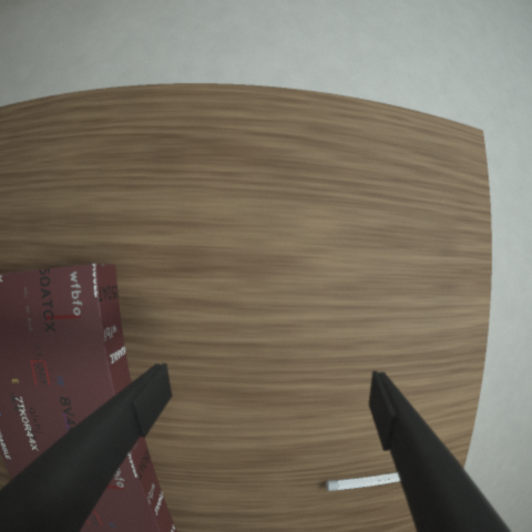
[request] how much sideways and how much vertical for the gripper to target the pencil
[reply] Move 63 millimetres right and 155 millimetres down to align with the pencil.
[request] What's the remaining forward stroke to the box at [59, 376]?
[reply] Looks like 44 millimetres.
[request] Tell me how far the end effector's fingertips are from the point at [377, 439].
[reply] Close to 176 millimetres.
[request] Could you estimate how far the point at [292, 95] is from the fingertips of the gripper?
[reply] Looks like 213 millimetres.
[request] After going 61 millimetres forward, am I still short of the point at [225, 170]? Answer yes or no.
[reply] yes
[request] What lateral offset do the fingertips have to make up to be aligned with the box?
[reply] For the box: 150 millimetres left.
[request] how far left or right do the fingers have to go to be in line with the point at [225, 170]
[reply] 42 millimetres left, more or less.
